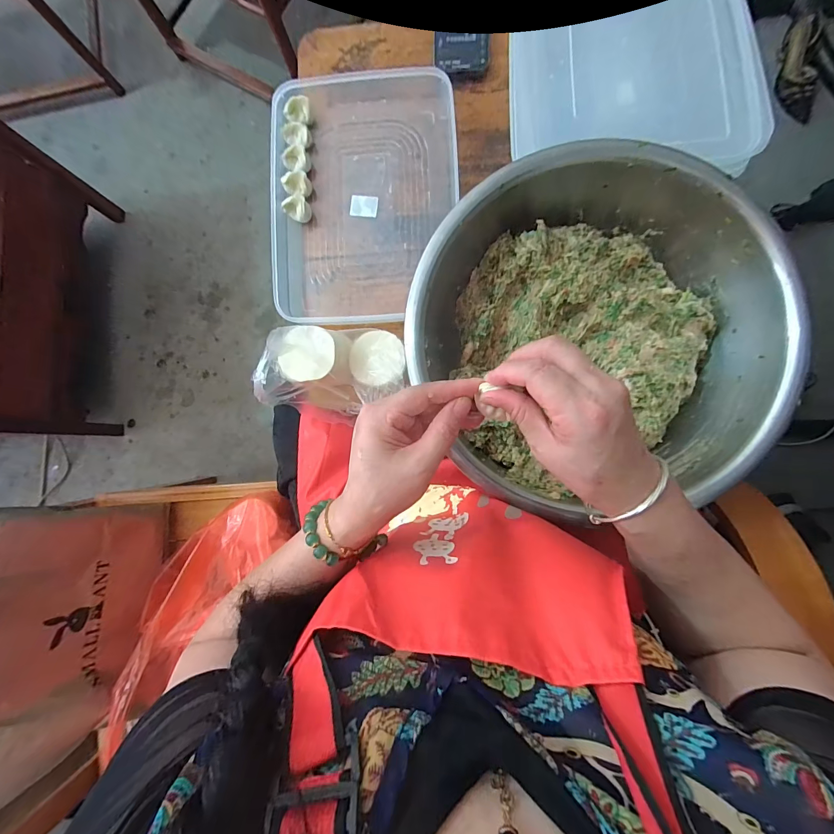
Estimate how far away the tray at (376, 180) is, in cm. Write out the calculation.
Opposite edges: (364, 71), (364, 325)
Physical span ≈ 36.0 cm
Span in pixels = 325 − 71 = 254 px
Focal length ≈ 370 px
Distance = focal length × physical span / span in pixels = 370 × 36.0 / 254 = 52.4 cm
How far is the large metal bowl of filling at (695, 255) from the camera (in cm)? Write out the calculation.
Opposite edges: (403, 330), (810, 330)
Physical span ≈ 46.0 cm
Span in pixels = 810 − 403 = 407 px
Distance = focal length × physical span / span in pixels = 370 × 46.0 / 407 = 41.8 cm
